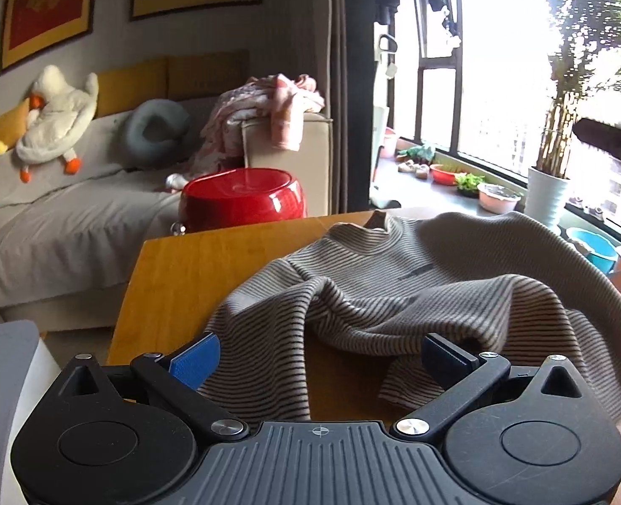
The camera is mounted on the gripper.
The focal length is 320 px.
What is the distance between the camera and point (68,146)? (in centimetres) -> That's 106.2 centimetres.
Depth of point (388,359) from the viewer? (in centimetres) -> Maybe 23.6 centimetres.
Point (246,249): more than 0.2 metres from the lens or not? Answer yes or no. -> yes
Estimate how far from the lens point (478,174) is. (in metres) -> 2.428 metres, roughly.
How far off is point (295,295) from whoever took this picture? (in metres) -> It's about 0.213 metres away.
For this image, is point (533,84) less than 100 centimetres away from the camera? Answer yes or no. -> no
